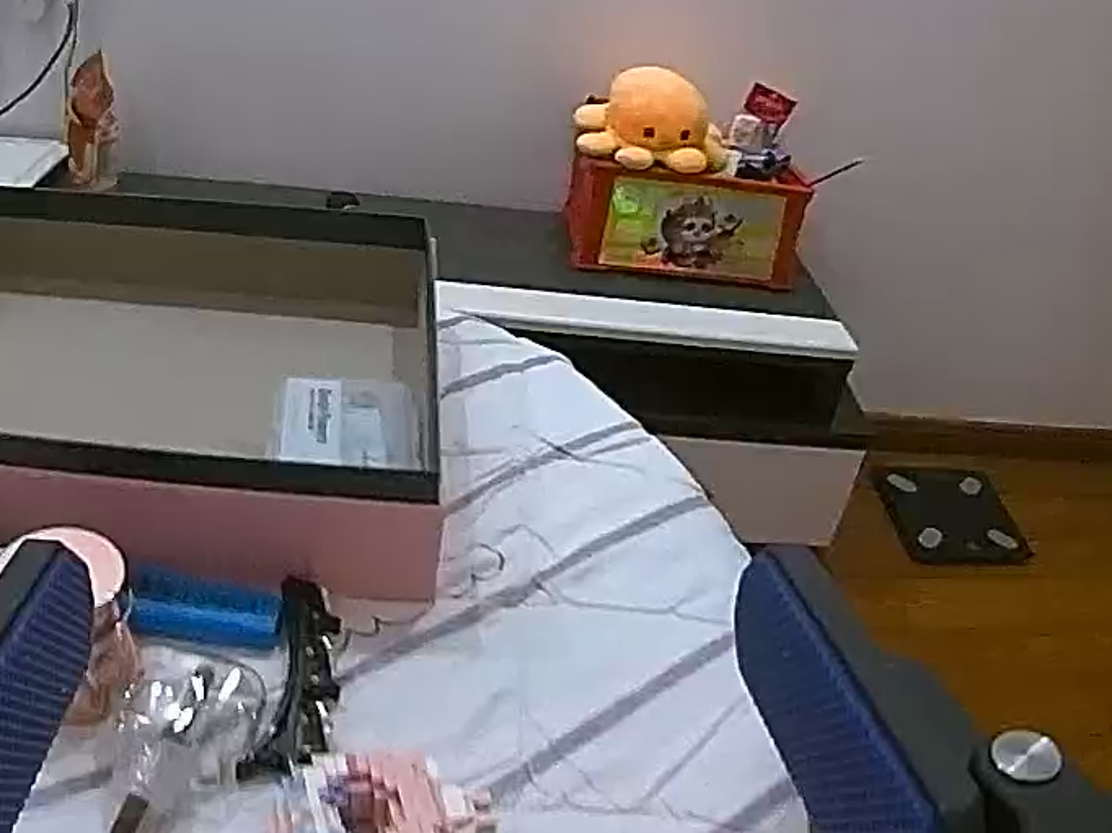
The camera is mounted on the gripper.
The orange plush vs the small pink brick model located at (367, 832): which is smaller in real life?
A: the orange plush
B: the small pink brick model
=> B
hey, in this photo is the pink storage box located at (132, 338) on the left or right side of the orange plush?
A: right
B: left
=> B
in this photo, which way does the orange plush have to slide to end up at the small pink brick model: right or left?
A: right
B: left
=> B
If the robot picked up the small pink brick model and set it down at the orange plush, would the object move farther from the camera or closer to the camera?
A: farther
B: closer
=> A
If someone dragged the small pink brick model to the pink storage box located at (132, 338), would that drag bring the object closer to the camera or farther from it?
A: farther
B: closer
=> A
